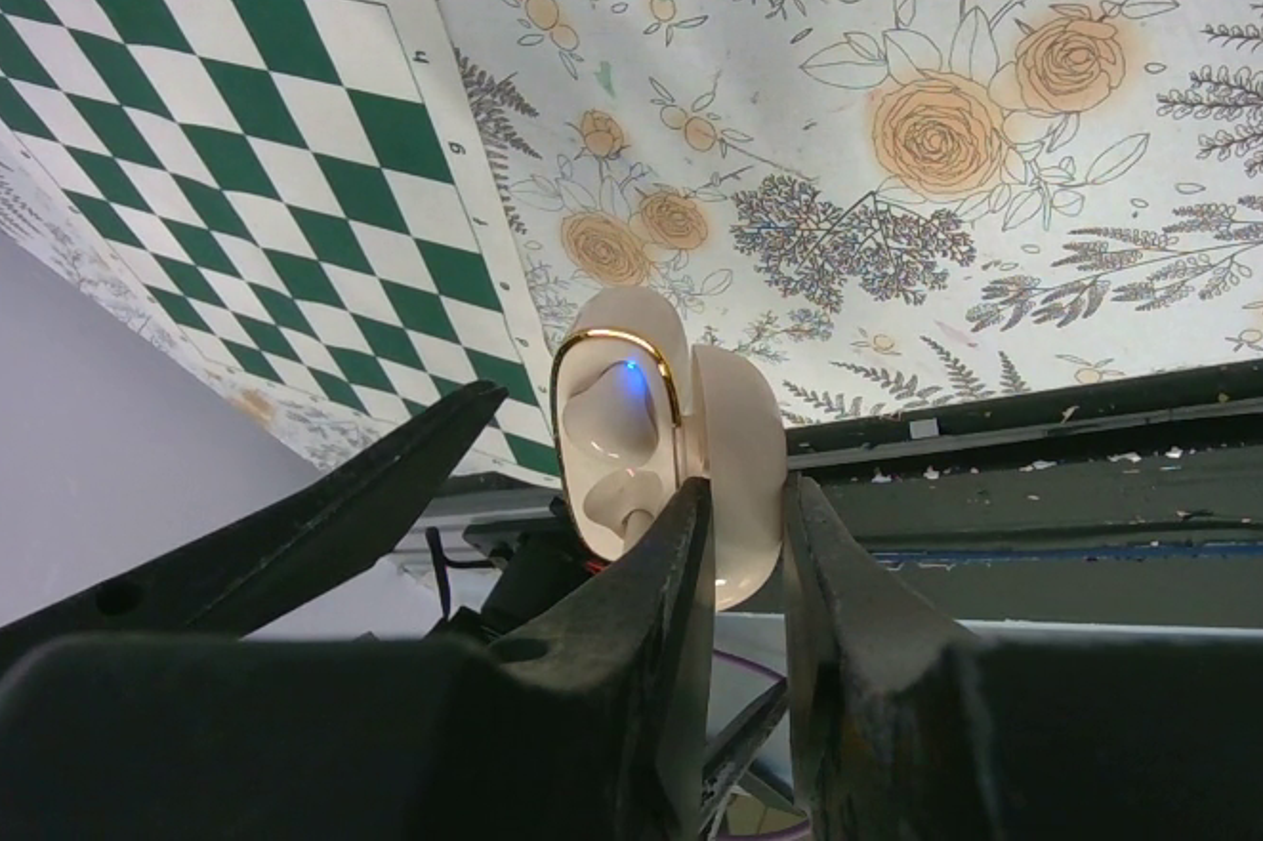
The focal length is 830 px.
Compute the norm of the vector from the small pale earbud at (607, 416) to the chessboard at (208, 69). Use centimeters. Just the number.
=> 30.7
